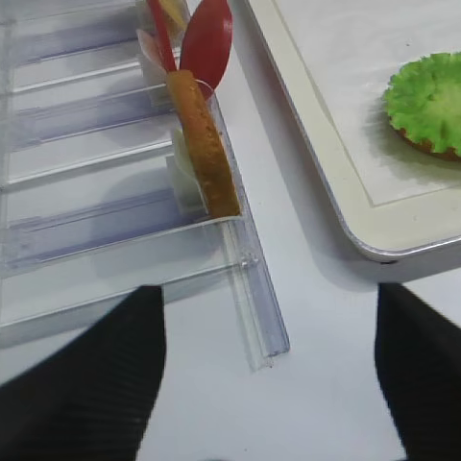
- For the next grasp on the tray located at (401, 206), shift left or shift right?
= right
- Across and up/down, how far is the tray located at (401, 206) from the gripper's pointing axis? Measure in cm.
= right: 9.5, down: 4.9
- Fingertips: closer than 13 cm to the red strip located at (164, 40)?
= No.
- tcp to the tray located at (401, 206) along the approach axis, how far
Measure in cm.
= 20.5
